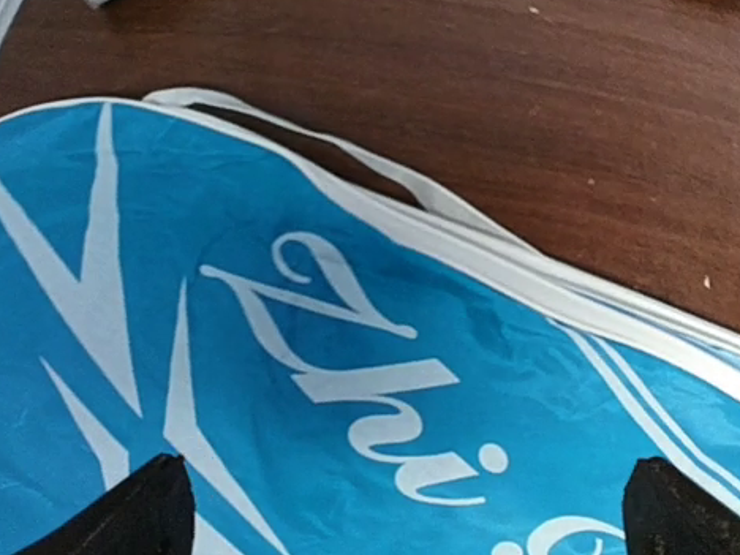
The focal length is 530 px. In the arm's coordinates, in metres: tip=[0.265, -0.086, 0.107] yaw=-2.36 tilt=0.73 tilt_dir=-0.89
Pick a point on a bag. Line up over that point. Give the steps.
Bag: pixel (399, 397)
Spot straight below the gripper: (388, 445)
Error right in the image ≈ 0.003 m
Error up in the image ≈ 0.018 m
Image right, in the arm's axes = (cos(yaw), sin(yaw)) = (cos(-2.36), sin(-2.36)) = (-0.710, -0.704)
Image up, in the arm's axes = (-sin(yaw), cos(yaw)) = (0.704, -0.710)
Move = error right × image right + error up × image up = 0.003 × (-0.710, -0.704) + 0.018 × (0.704, -0.710) = (0.011, -0.015) m
New position = tip + move = (0.265, -0.086) + (0.011, -0.015) = (0.276, -0.101) m
Length of the move = √(0.011² + (-0.015)²) = 0.019 m
Already lined up (within 0.02 m)? 0.019 < 0.02, so yes
